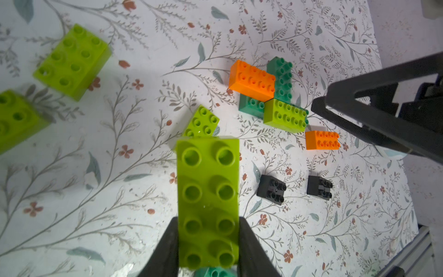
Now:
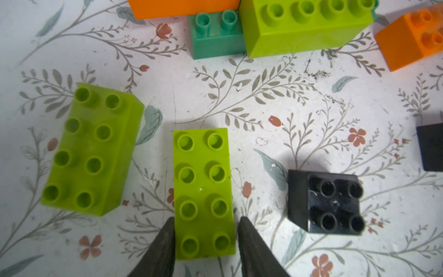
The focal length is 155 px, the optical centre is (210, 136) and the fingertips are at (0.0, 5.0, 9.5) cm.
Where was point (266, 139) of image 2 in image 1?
[257, 158]
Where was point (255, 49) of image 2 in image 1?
[267, 123]
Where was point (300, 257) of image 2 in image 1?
[256, 212]
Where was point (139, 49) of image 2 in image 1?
[217, 95]
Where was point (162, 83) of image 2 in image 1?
[223, 115]
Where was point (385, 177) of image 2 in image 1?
[293, 191]
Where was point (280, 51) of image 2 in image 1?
[273, 126]
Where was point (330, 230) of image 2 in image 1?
[273, 198]
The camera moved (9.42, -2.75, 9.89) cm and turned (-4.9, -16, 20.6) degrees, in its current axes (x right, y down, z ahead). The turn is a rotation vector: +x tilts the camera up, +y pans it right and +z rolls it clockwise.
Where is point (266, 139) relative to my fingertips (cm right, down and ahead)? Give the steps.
Match in image 1: (257, 158)
Lens distortion: small
Corrected for the turn = (257, 158) rotated by (4.9, 16, -20.6) degrees = (312, 118)
Disparity in x = 312 - 266 = 46 px
Pixels from centre = 312 - 210 = 102 px
Depth = (focal length · move right - pixels from centre · move ahead) / disparity = (155 · 9.42 - 102 · 9.89) / 46 = (1460.1 - 1008.78) / 46 = 451.32 / 46 = 9.8 cm
Right of the camera = (x - centre x) · depth / focal length = (266 - 210) · 9.8 / 155 = 3.5 cm
Down from the camera = (y - centre y) · depth / focal length = (139 - 136) · 9.8 / 155 = 0.2 cm
From the fingertips = (right, down, depth) - fingertips = (3.5, 0.2, 9.8) - (0.0, 5.0, 9.5) = (3.5, -4.8, 0.3) cm
Is that point where the fingertips would close? no
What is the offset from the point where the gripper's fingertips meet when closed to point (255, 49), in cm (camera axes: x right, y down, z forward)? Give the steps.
Match in image 1: (267, 123)
Lens distortion: small
Corrected for the turn = (267, 123) rotated by (4.9, 16, -20.6) degrees = (311, 75)
Disparity in x = 311 - 255 = 56 px
Pixels from centre = 311 - 210 = 101 px
Depth = (focal length · move right - pixels from centre · move ahead) / disparity = (155 · 9.42 - 101 · 9.89) / 56 = (1460.1 - 998.89) / 56 = 461.21 / 56 = 8.2 cm
Right of the camera ≈ 2.4 cm
Down from the camera ≈ -4.3 cm
From the fingertips = (right, down, depth) - fingertips = (2.4, -4.3, 8.2) - (0.0, 5.0, 9.5) = (2.4, -9.3, -1.3) cm
Is that point where the fingertips would close? no
